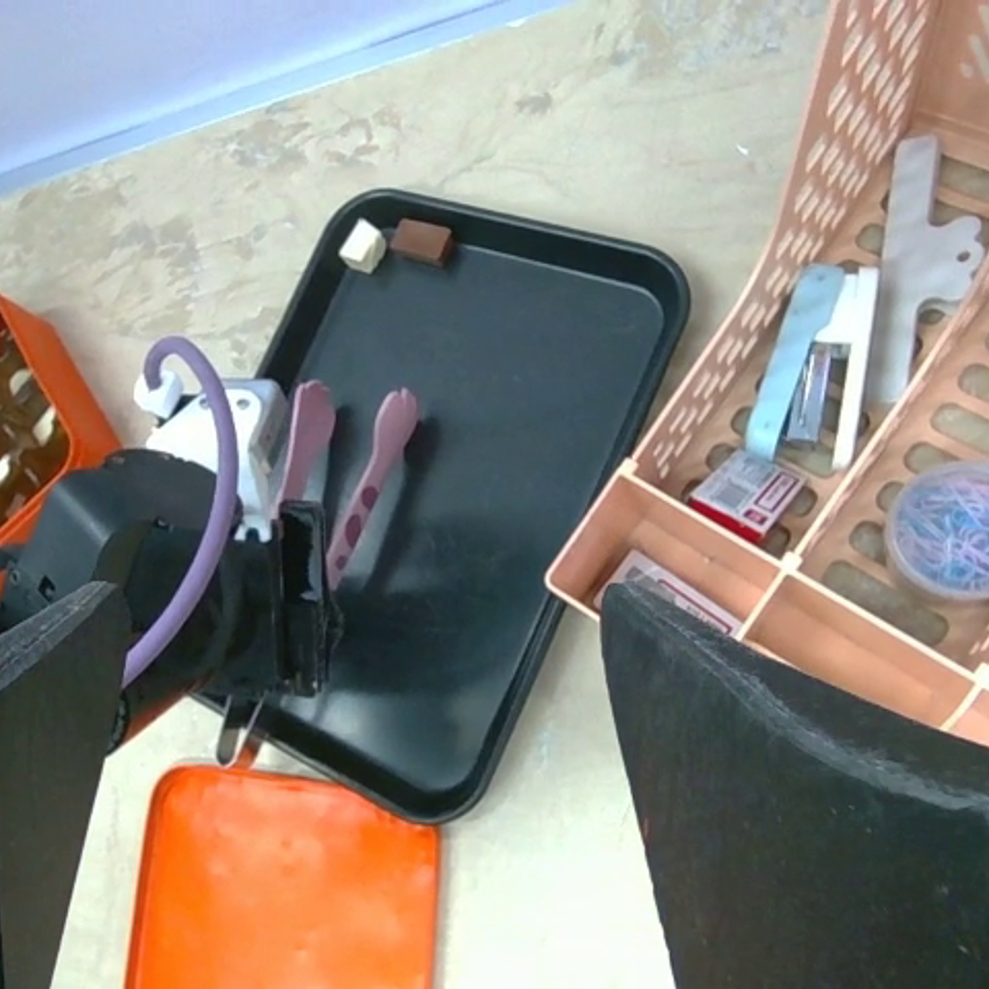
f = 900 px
Give me the side offset to the orange lid located at x=291, y=876, measured from the fingertips. In cm, please.
4.4 centimetres to the left.

Lateral offset direction of the black tray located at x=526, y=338 relative to the TCP: left or right?
right

how far ahead along the gripper direction is the black tray
In cm, please.
About 33.5 centimetres, forward only.

I need the approach-axis distance from the fingertips to the orange lid located at x=291, y=876. In cm, please.
That'd be 7.4 centimetres.

